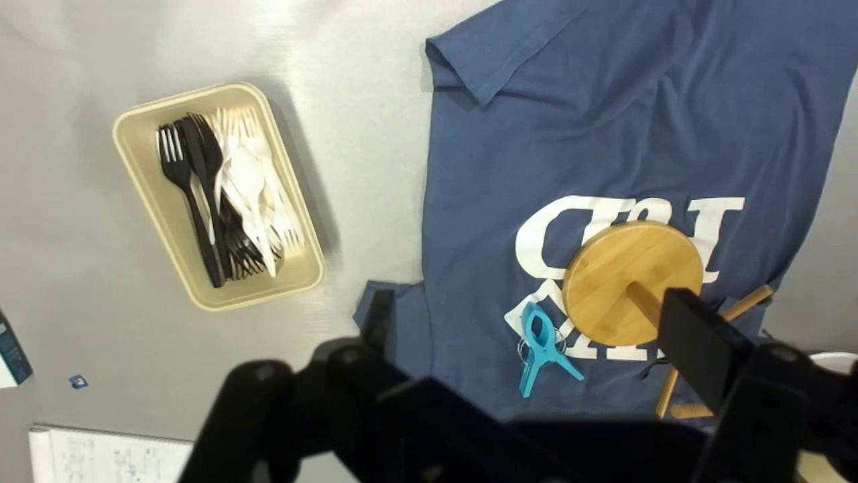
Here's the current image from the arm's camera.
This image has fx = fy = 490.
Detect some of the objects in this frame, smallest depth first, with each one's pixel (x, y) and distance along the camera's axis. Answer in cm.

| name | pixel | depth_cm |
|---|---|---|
| beige plastic tray | [133, 132] | 49.3 |
| black plastic fork | [175, 165] | 51.1 |
| blue t-shirt | [556, 124] | 52.9 |
| round wooden stool | [614, 287] | 59.8 |
| small blue object | [543, 350] | 62.0 |
| open notebook | [59, 455] | 68.2 |

